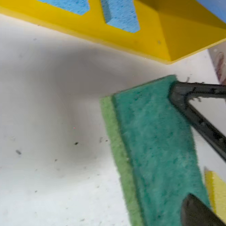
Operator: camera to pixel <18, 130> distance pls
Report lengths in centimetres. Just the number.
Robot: 21.0
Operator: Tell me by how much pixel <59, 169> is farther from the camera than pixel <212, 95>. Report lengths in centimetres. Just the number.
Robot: 4.7
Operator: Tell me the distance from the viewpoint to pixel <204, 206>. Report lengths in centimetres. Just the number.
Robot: 9.5
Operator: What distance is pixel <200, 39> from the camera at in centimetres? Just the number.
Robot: 44.7
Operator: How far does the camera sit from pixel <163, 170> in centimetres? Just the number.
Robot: 17.9
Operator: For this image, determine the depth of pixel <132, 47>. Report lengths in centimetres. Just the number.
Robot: 38.1
